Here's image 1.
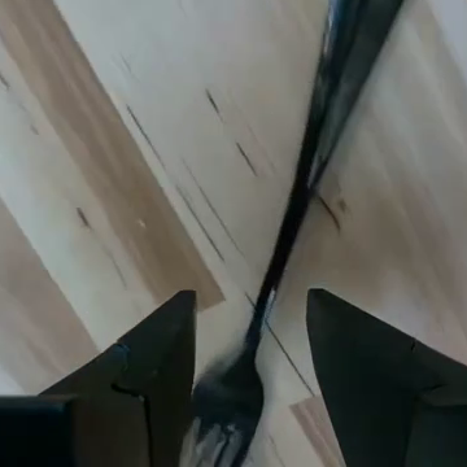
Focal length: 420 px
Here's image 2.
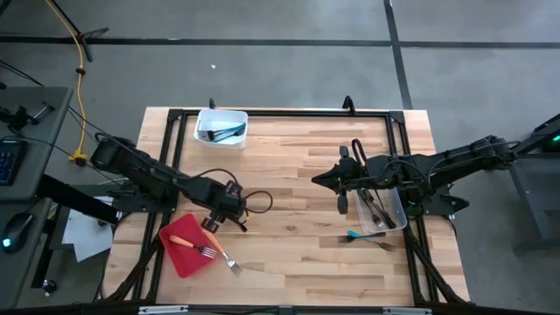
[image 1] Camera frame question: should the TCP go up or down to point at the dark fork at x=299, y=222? Up.
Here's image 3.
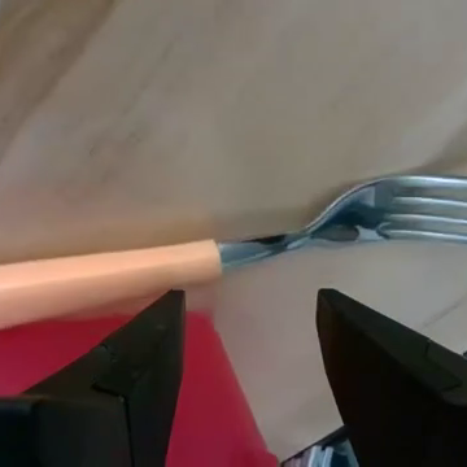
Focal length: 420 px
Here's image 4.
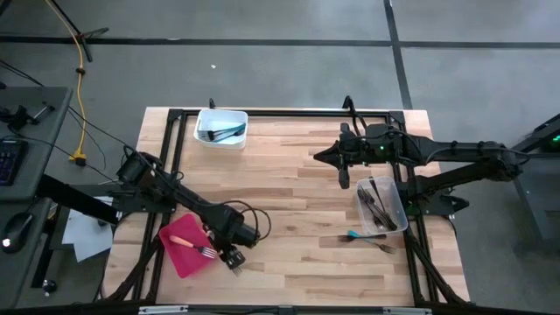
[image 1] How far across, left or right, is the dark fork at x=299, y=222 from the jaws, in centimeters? 1.3 centimetres right.
